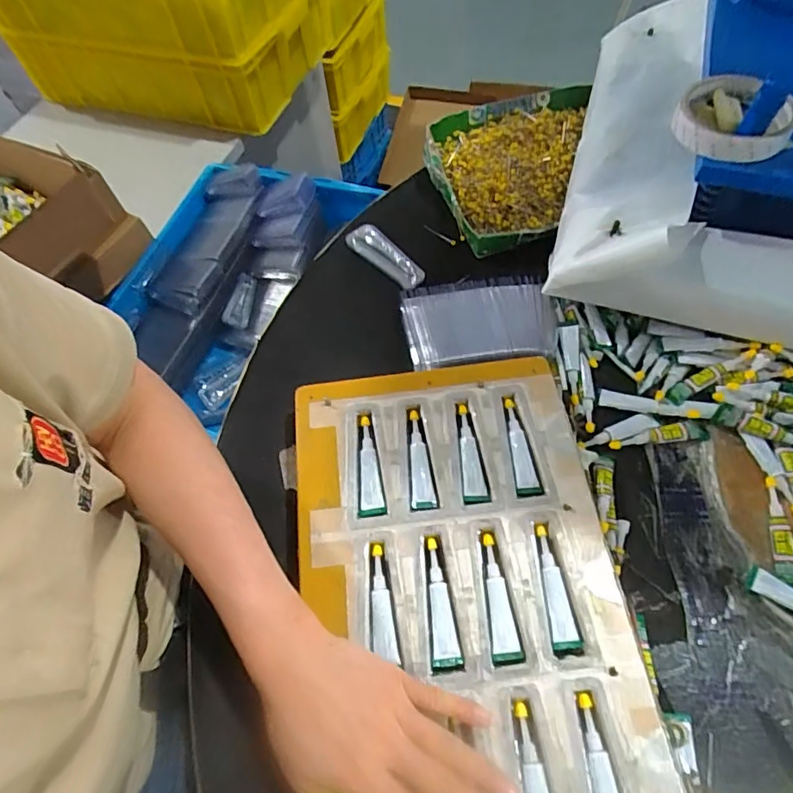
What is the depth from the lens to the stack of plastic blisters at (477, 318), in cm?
50.6
